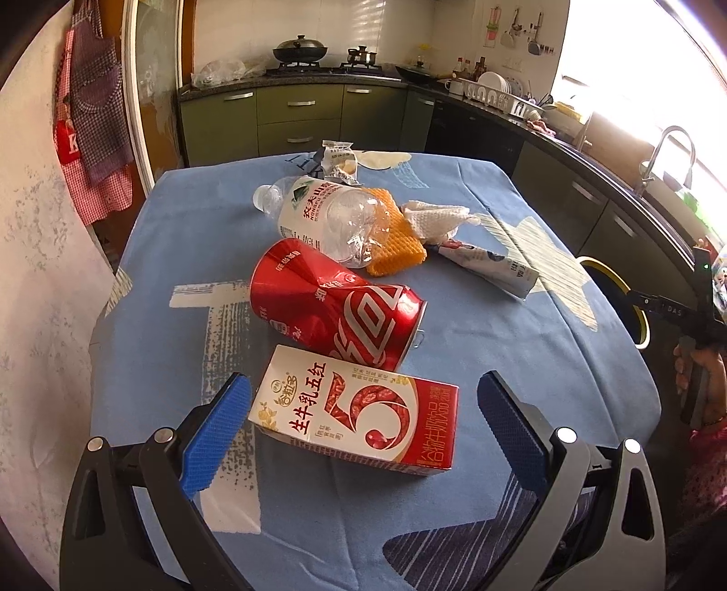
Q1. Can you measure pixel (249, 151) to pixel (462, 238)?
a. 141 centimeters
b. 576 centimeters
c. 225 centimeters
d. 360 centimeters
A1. a

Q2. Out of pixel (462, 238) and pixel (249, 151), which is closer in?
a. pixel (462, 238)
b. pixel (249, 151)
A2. a

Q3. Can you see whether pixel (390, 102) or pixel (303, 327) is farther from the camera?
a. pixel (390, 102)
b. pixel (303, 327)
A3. a

